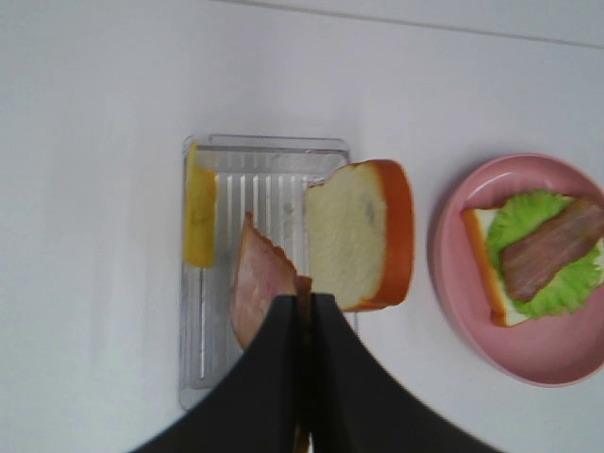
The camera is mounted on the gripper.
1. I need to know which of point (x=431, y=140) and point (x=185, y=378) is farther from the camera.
Of point (x=431, y=140) and point (x=185, y=378), the one farther from the camera is point (x=431, y=140).
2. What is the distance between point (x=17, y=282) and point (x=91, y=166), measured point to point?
Point (x=17, y=282) and point (x=91, y=166) sit about 10.2 centimeters from each other.
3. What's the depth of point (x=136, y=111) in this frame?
Point (x=136, y=111) sits 39.2 centimeters from the camera.
